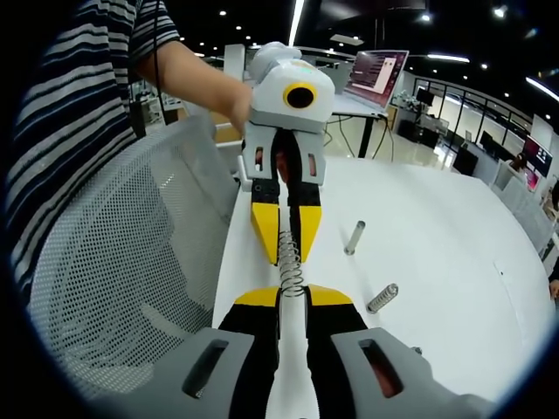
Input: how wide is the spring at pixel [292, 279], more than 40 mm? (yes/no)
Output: no
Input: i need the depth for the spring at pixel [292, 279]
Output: That's 5.0 in.
